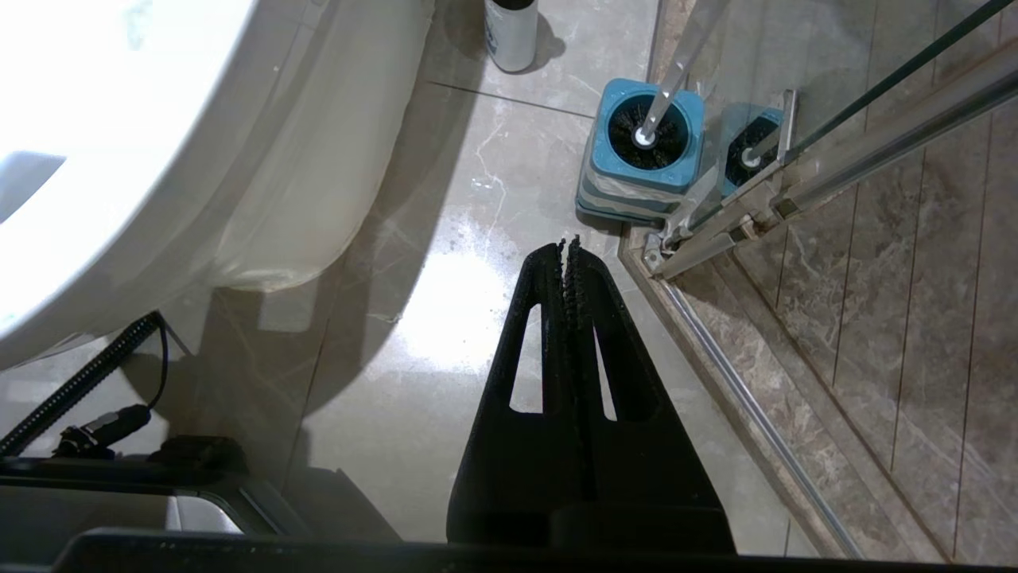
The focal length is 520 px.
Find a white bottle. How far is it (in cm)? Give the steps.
Position in the image: (518, 58)
Edges: (486, 36), (536, 36)
Size in pixels = 536 - 486 = 50 px
Real size ≈ 5.8 cm
Distance = focal length * real size / size in pixels = 520 * 5.8 / 50 = 60.3 cm
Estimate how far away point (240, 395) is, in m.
0.592
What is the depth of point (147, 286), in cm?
30.2
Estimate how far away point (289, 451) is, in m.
0.583
